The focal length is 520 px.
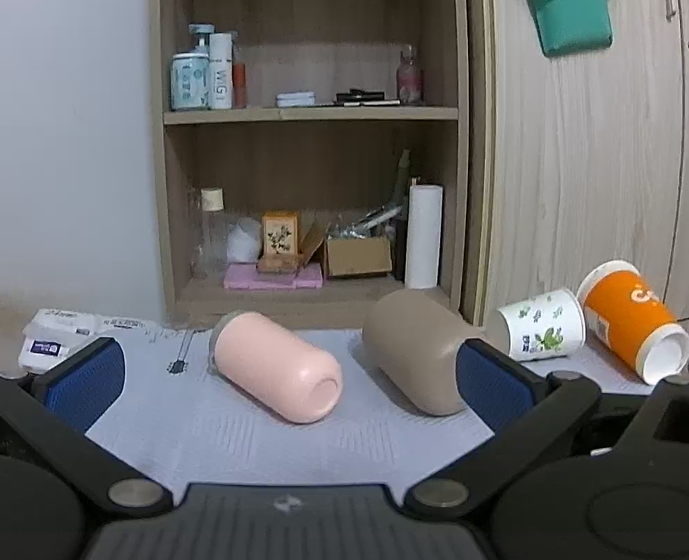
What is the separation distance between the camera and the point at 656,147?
74.3 cm

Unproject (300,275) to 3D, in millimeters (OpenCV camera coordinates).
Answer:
(-78, -9, 938)

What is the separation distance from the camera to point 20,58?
957mm

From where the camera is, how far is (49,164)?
104.6cm

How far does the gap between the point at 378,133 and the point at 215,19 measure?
1.319 feet

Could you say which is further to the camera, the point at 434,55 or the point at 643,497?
the point at 434,55

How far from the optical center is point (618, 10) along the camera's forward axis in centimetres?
66.4

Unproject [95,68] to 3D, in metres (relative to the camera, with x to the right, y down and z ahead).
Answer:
(-0.545, -0.462, 0.990)

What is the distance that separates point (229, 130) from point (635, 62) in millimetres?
767

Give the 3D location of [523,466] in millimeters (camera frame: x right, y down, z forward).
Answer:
(26, 27, 69)

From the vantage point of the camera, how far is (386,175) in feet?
3.436

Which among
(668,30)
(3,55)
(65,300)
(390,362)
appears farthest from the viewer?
(65,300)

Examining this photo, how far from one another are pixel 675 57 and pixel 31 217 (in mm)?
1392

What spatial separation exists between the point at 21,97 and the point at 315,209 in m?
0.738

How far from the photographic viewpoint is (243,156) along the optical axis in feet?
3.313

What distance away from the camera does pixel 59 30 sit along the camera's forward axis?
95.1 cm

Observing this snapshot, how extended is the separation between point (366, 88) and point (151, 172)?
1.643ft

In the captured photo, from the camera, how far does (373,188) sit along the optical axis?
1054 millimetres

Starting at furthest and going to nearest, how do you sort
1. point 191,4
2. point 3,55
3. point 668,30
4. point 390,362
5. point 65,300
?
point 65,300, point 3,55, point 191,4, point 668,30, point 390,362

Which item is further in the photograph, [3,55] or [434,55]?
[3,55]

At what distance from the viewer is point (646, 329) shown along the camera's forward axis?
16.78 inches

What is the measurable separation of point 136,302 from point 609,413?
121.0cm

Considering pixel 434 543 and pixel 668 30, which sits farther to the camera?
pixel 668 30
